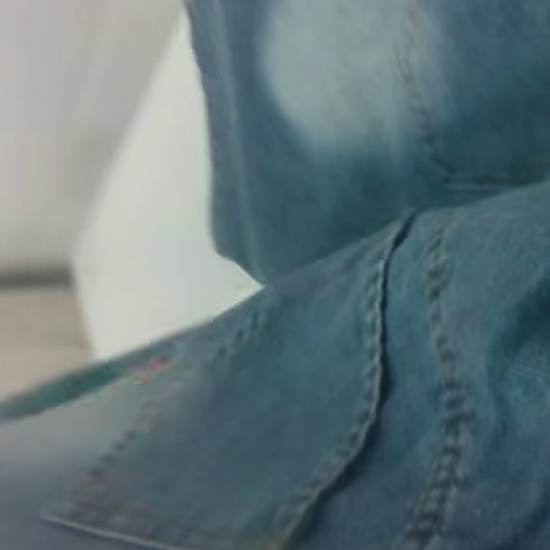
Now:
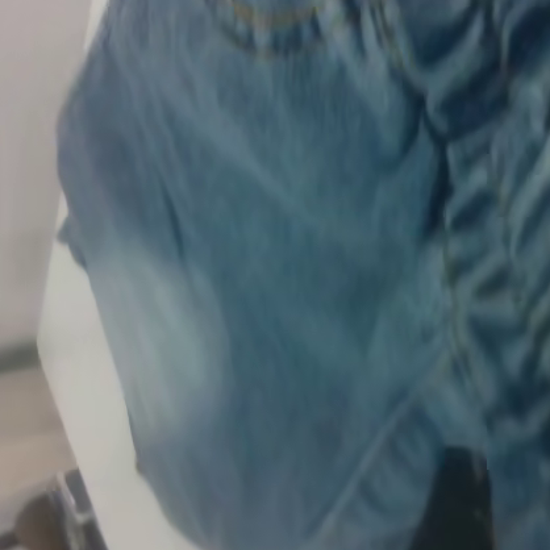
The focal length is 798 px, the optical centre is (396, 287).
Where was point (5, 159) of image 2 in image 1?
[102, 41]
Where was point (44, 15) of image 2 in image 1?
out of view
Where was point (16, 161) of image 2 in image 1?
[110, 44]
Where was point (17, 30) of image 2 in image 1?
out of view
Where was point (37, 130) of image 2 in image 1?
[139, 14]
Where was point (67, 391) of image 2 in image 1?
[104, 293]
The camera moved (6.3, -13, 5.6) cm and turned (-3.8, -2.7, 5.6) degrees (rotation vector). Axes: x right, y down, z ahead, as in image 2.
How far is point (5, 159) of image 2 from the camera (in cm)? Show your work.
In image 1: (102, 41)
Lens distortion: too large to triangulate
Estimated depth ≈ 61.6 cm
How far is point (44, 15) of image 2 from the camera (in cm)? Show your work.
In image 1: out of view, so can't triangulate
Estimated depth ≈ 47.4 cm
